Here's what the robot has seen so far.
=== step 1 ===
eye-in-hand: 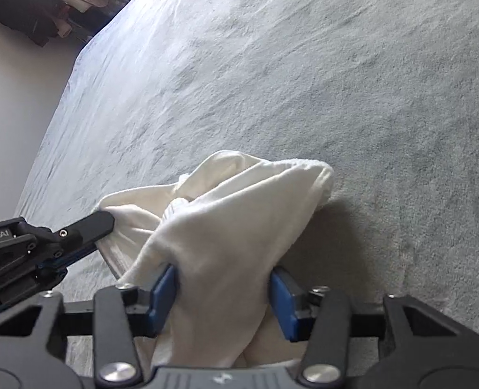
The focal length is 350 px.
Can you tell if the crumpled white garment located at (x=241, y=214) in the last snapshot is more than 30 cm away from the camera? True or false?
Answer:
False
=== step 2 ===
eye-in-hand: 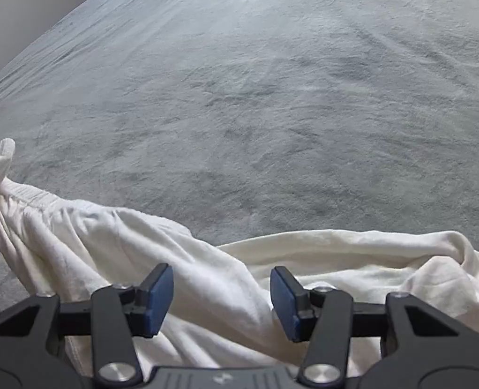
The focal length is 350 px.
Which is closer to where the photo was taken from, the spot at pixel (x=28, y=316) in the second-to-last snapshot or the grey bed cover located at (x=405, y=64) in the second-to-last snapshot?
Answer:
The spot at pixel (x=28, y=316) in the second-to-last snapshot
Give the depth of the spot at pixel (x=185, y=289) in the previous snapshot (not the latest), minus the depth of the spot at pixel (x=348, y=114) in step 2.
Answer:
-14.9 cm
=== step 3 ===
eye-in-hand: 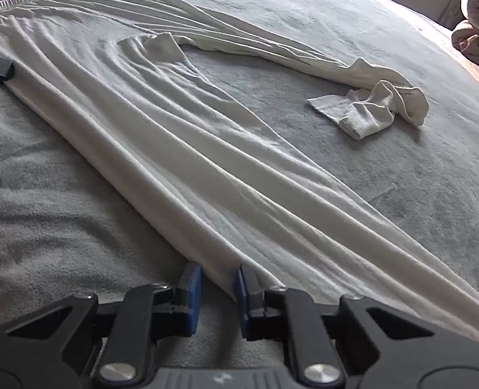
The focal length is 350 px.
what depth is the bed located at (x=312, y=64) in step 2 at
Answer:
35.2 cm
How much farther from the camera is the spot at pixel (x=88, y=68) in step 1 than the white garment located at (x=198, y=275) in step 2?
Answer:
116.9 cm
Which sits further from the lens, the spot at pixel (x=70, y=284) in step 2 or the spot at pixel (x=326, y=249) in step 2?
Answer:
The spot at pixel (x=326, y=249) in step 2
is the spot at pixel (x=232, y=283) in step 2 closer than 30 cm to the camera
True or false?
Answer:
True
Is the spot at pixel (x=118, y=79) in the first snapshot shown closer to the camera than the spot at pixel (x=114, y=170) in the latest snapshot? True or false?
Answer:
False
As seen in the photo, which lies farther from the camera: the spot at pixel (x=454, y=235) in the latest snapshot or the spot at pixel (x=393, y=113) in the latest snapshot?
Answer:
The spot at pixel (x=393, y=113) in the latest snapshot
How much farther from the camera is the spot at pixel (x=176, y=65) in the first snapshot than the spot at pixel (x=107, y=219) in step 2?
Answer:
30.0 cm
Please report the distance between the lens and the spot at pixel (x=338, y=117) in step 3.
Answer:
29.3 cm
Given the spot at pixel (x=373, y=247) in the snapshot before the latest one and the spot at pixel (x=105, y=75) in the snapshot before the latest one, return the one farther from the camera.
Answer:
The spot at pixel (x=105, y=75) in the snapshot before the latest one
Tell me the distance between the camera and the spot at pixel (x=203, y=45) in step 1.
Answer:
43.5 cm
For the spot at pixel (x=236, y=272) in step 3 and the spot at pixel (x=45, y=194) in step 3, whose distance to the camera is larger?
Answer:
The spot at pixel (x=45, y=194) in step 3
